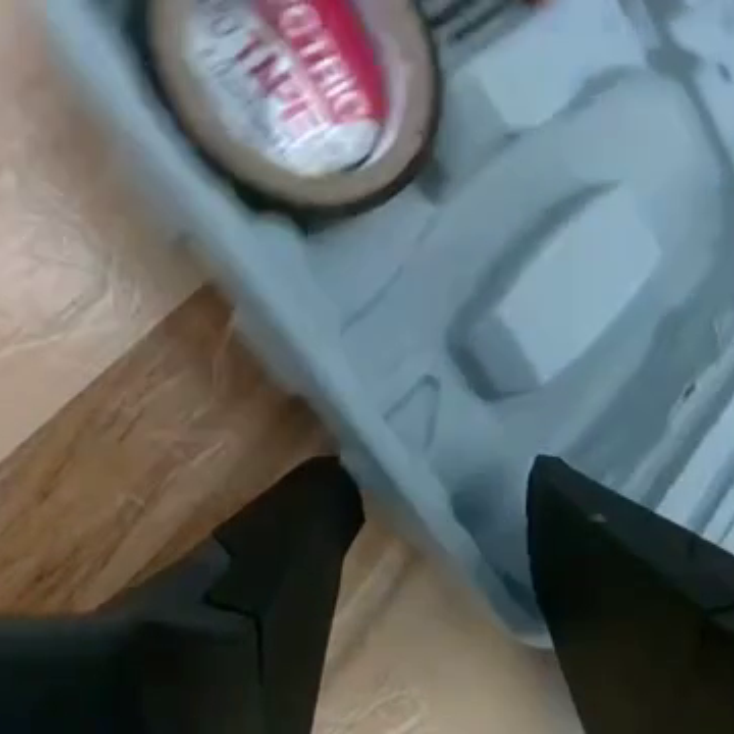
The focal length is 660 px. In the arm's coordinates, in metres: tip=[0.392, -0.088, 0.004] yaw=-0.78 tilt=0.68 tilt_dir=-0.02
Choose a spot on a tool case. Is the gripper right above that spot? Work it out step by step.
Tool case: pixel (639, 296)
Going straight down, the gripper lands at: (439, 487)
Error right in the image: about 0.038 m
Error up in the image: about 0.034 m
Image right, in the arm's axes = (cos(yaw), sin(yaw)) = (cos(-0.78), sin(-0.78)) = (0.711, -0.703)
Image up, in the arm's axes = (-sin(yaw), cos(yaw)) = (0.703, 0.711)
Move = error right * image right + error up * image up = 0.038 * (0.711, -0.703) + 0.034 * (0.703, 0.711) = (0.051, -0.003) m
Target = tip + move = (0.392, -0.088) + (0.051, -0.003) = (0.443, -0.091) m
Distance to move = sqrt(0.051^2 + (-0.003)^2) = 0.051 m
Lined up (within 0.02 m)? 0.051 >= 0.02, so no
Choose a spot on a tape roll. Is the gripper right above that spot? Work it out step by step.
Tape roll: pixel (298, 80)
Going straight down, the gripper lands at: (439, 487)
Error right in the image: about -0.033 m
Error up in the image: about 0.053 m
Image right, in the arm's axes = (cos(yaw), sin(yaw)) = (cos(-0.78), sin(-0.78)) = (0.711, -0.703)
Image up, in the arm's axes = (-sin(yaw), cos(yaw)) = (0.703, 0.711)
Move = error right * image right + error up * image up = -0.033 * (0.711, -0.703) + 0.053 * (0.703, 0.711) = (0.014, 0.061) m
Target = tip + move = (0.392, -0.088) + (0.014, 0.061) = (0.406, -0.027) m
Distance to move = sqrt(0.014^2 + 0.061^2) = 0.063 m
Lined up (within 0.02 m)? 0.063 >= 0.02, so no
